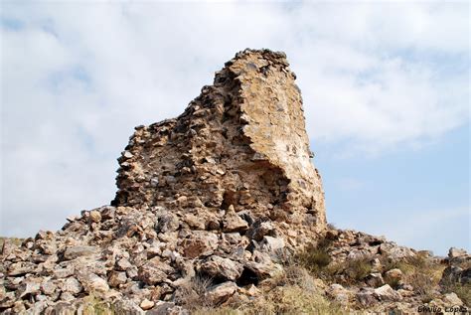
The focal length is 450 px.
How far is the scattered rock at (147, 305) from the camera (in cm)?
581.2
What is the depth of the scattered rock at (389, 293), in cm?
644.1
